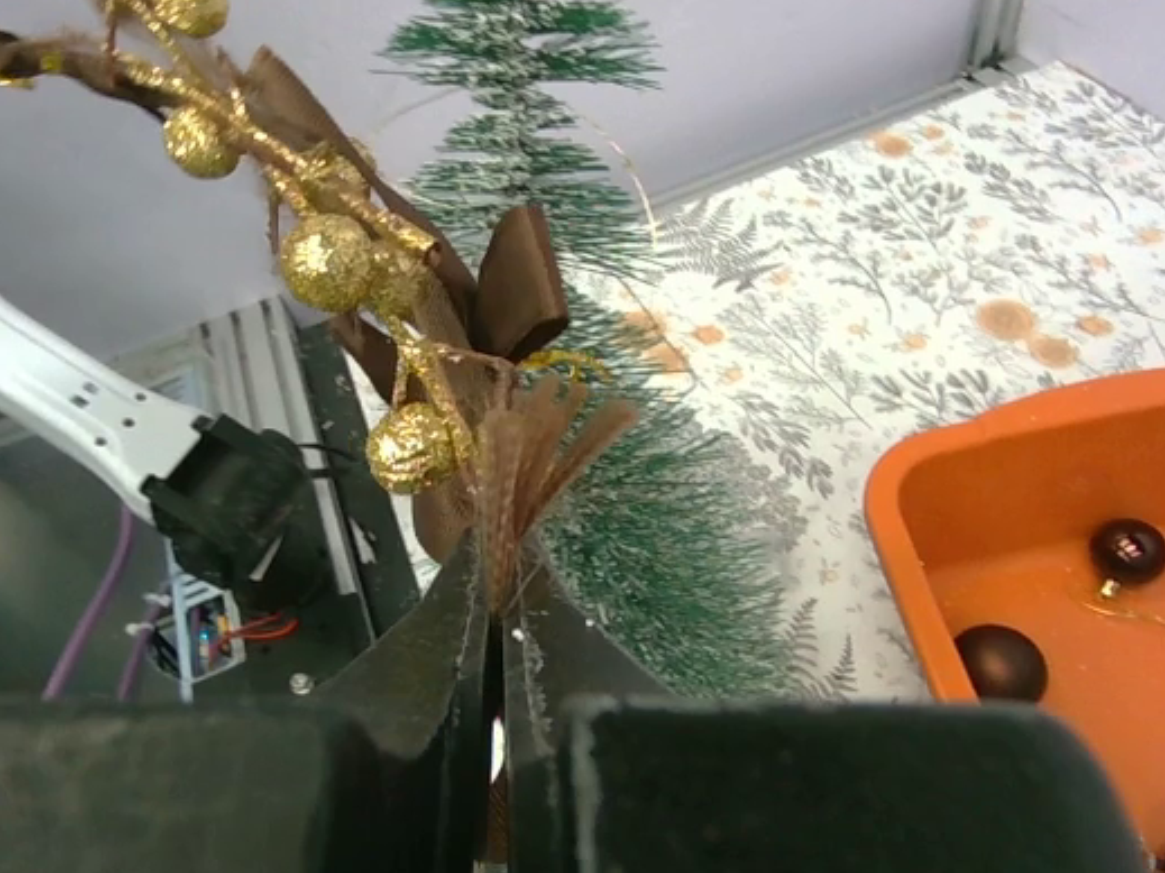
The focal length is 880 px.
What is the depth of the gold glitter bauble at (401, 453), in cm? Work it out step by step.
Physical span ≈ 1.3 cm
Edges: (372, 468), (448, 430)
Apparent span = √((448 − 372)² + (468 − 430)²) = 85 px
Distance = focal length × physical span / apparent span = 880 × 1.3 / 85 = 13.5 cm
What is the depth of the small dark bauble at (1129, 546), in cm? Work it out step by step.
Physical span ≈ 3.6 cm
Edges: (1129, 519), (1129, 584)
Apparent span = 584 − 519 = 65 px
Distance = focal length × physical span / apparent span = 880 × 3.6 / 65 = 48.7 cm
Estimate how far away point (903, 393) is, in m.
0.609
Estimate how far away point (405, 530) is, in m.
0.626
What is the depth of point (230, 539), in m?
0.494
